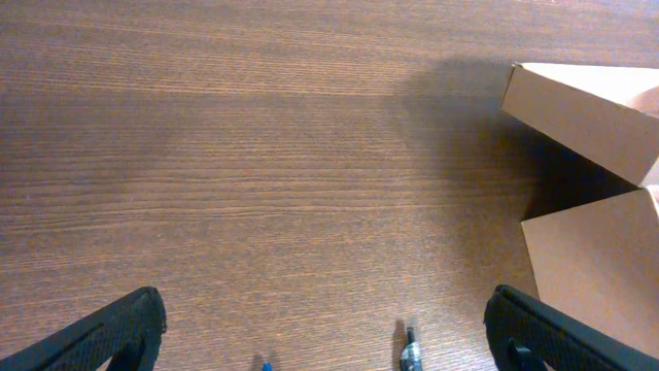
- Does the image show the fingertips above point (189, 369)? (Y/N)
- Y
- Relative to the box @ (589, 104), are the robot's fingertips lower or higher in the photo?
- lower
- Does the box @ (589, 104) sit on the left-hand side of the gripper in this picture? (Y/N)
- N
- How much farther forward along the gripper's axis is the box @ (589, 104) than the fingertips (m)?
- 0.148 metres
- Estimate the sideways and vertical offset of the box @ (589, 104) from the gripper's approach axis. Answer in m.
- right 0.171 metres; up 0.025 metres
